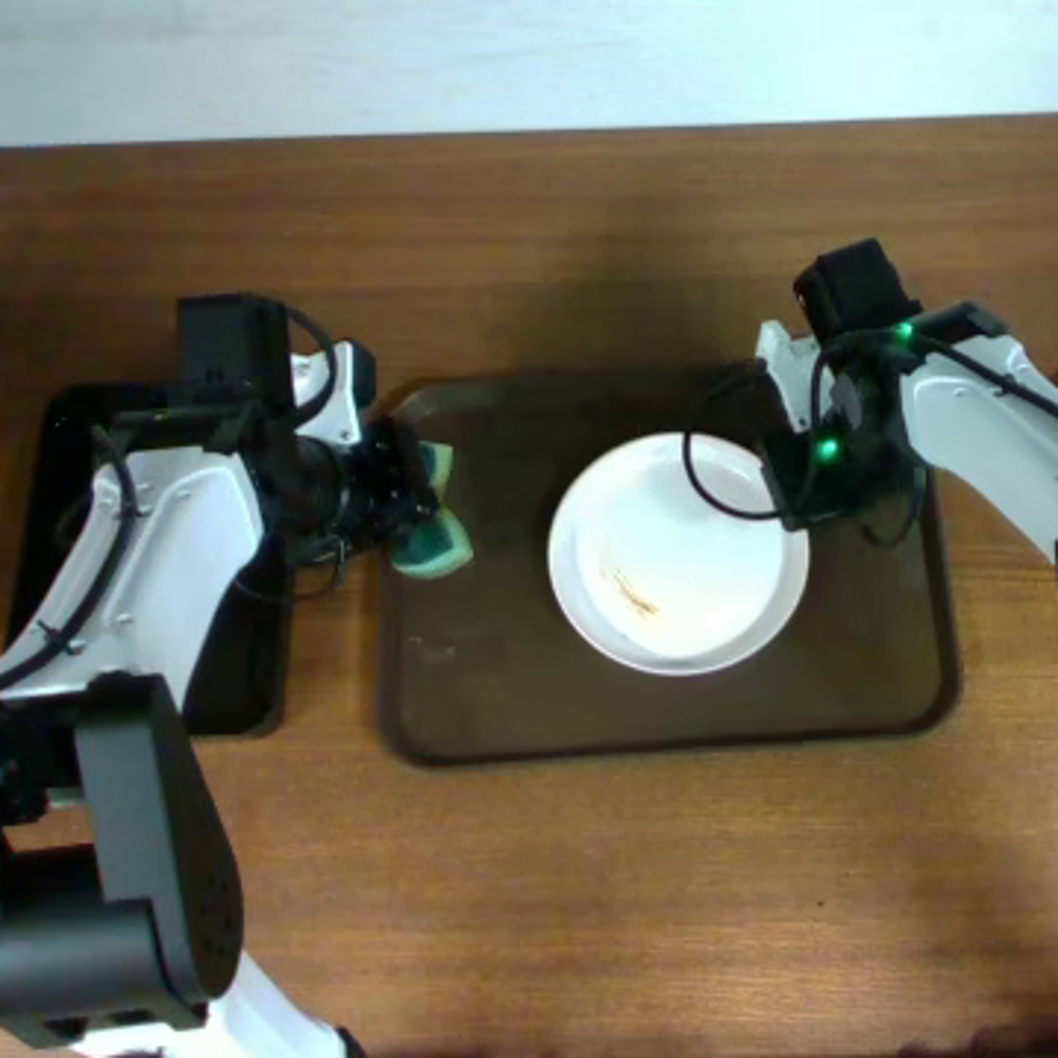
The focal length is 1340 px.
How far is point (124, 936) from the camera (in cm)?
46.6
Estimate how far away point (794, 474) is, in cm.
87.1
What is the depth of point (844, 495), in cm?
87.3
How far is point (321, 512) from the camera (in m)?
0.765
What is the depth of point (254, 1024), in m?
0.584
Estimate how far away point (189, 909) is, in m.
0.470
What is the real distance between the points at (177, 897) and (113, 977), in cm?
3.8
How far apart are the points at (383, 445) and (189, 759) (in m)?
0.351
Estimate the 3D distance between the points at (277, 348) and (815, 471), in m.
0.339
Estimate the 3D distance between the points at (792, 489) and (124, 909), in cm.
50.1
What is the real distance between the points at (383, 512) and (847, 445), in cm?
28.6
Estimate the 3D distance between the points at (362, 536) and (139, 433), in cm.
18.9
